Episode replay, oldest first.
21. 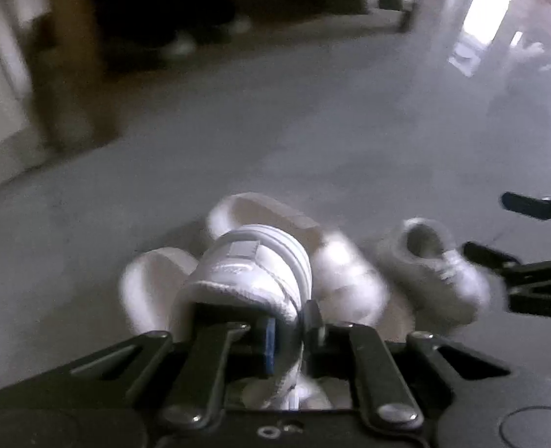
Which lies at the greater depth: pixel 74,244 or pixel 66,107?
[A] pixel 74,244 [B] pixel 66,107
B
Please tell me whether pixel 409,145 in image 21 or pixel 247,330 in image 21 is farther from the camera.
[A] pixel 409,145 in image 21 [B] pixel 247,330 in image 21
A
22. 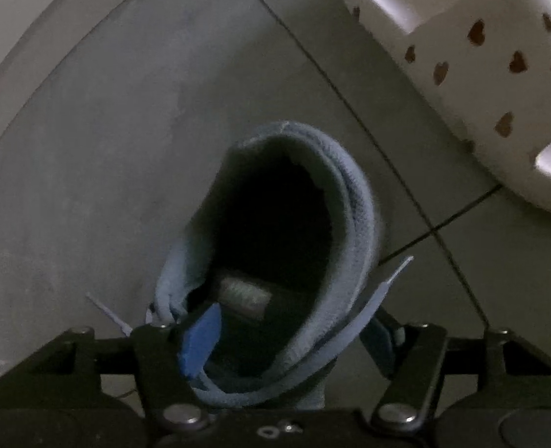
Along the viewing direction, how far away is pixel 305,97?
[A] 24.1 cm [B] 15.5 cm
A
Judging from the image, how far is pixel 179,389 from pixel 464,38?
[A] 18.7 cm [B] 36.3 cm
A
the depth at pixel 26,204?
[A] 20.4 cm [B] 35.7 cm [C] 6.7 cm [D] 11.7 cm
B
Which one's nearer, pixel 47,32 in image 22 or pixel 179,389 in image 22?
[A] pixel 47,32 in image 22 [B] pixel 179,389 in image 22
B
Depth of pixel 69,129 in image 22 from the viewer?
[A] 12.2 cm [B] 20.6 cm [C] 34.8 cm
C
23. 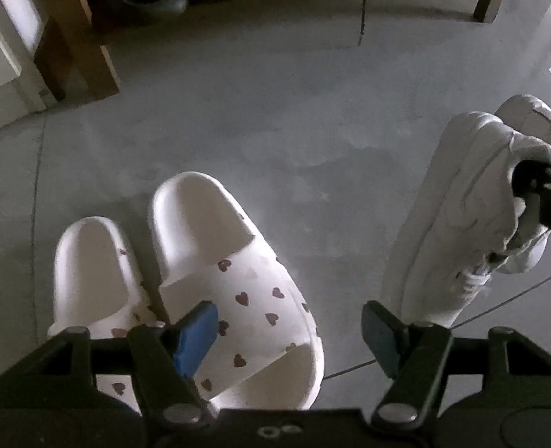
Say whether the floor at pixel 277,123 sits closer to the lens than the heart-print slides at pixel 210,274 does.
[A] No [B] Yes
A
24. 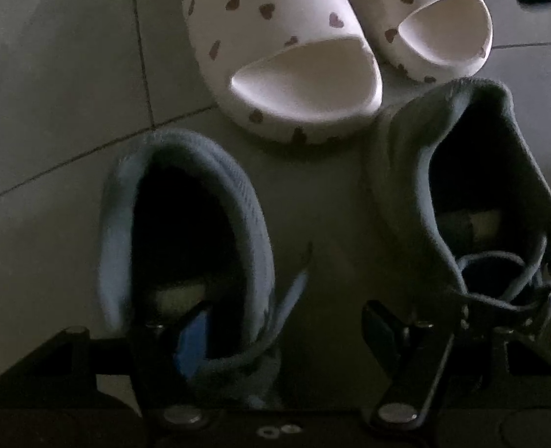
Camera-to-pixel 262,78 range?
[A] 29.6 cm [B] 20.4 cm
B
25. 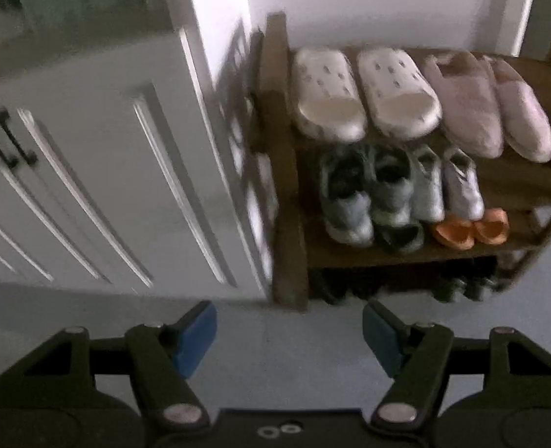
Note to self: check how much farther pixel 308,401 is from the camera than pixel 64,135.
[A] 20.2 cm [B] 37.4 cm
B
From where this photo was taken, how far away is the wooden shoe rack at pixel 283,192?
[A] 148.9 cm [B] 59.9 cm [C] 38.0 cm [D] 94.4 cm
B
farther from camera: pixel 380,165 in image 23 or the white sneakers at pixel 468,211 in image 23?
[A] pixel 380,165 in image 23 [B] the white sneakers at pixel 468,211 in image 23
A
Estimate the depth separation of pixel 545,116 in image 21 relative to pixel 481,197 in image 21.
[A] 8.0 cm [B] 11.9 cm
B
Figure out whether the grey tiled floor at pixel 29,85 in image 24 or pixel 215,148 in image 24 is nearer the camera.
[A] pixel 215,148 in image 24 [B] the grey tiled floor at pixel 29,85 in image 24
A
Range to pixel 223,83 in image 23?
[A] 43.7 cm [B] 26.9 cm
A
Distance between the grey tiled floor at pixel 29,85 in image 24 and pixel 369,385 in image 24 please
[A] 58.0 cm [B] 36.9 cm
B
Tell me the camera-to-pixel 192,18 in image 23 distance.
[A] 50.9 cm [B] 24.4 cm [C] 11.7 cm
A
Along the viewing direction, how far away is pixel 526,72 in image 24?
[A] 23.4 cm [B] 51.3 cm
A
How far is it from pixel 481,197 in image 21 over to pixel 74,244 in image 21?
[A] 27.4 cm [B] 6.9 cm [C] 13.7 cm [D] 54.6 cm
D
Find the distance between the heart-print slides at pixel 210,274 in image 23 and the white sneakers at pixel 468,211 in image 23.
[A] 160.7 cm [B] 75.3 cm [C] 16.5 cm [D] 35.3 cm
C
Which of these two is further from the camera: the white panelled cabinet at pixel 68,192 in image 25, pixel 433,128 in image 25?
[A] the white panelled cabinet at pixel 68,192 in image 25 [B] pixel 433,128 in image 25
A
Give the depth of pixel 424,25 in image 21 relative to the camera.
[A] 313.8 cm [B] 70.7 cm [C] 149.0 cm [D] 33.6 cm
B
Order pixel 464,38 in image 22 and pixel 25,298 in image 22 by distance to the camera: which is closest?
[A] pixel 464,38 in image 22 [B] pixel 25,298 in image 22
A
